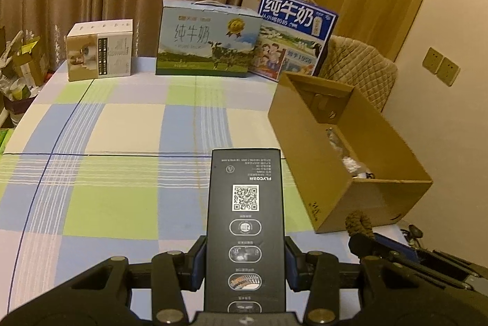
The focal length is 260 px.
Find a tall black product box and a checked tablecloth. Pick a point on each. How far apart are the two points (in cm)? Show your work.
Tall black product box: pixel (245, 222), depth ≈ 13.8 cm
Checked tablecloth: pixel (114, 174), depth ≈ 40.5 cm
Gap across the image ≈ 22.9 cm
Depth gap = 40.5 - 13.8 = 26.7 cm
Distance = √(gap across the image² + depth gap²) = √(22.9² + 26.7²) = 35.2 cm
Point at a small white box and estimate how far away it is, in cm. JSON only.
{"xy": [100, 50], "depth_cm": 53.4}
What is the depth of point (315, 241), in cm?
41.1
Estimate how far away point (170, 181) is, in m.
0.43
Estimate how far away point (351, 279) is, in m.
0.09
